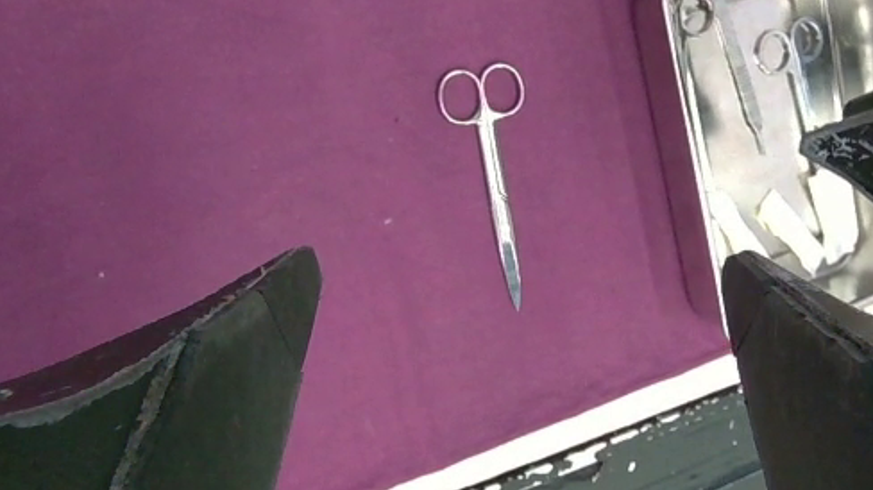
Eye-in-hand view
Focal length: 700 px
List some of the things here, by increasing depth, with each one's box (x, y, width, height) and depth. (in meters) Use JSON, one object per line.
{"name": "silver scissors", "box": [436, 63, 88, 248], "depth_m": 0.381}
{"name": "white plastic piece", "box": [707, 190, 60, 66], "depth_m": 0.439}
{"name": "silver scissors", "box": [755, 18, 70, 116], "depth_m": 0.449}
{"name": "white plastic piece", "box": [757, 190, 68, 85], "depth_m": 0.456}

